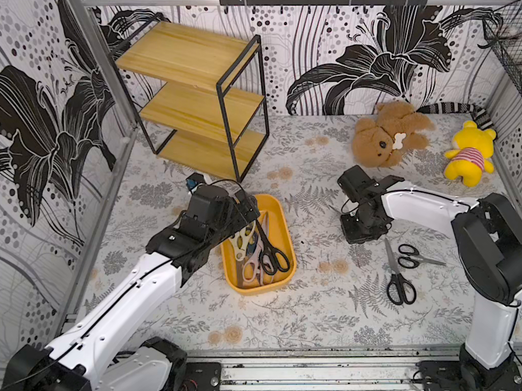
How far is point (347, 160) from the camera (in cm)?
112.7
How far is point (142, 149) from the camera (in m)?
1.154
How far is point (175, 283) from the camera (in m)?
0.548
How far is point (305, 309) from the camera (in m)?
0.849
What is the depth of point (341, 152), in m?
1.150
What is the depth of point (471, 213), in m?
0.545
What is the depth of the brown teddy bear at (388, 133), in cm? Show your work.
Opposite edges: (353, 153), (423, 113)
True size ≈ 23.1 cm
Size in the image = √((423 − 353)² + (153 − 113)²) = 81 px
Focal length ≈ 370 px
Depth = focal length × true size / size in the image = 370 × 23.1 / 81 = 105.5 cm
